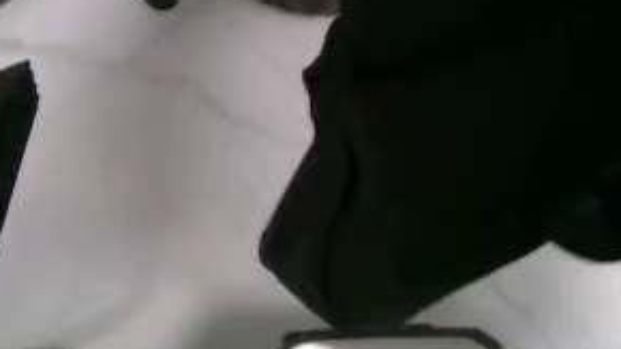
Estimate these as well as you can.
**Tell me the distance from the viewpoint to the spot at (557, 341). (Unit: cm) A rough figure will do.**
Its depth is about 83 cm.

**Depth comparison between the spot at (91, 311) and the spot at (273, 48): which is farther?**
The spot at (273, 48), by depth.

**Depth estimate for the spot at (91, 315), please. (Unit: cm) A rough figure will do.**
Estimated at 72 cm.

**Say how far the spot at (557, 341) is from the spot at (95, 300). (Unit: cm) A rough figure will do.**
51 cm

**Please compute the straight-line distance between the spot at (91, 315) and the spot at (54, 155). (Unit: cm) A rough figure will do.**
Close to 18 cm.

**depth from camera for the spot at (88, 22)
(Unit: cm) A rough figure will do.**
80 cm from the camera.

**Find the distance between the spot at (54, 155) and the camera. (Unit: cm) A rough figure will do.**
75 cm.

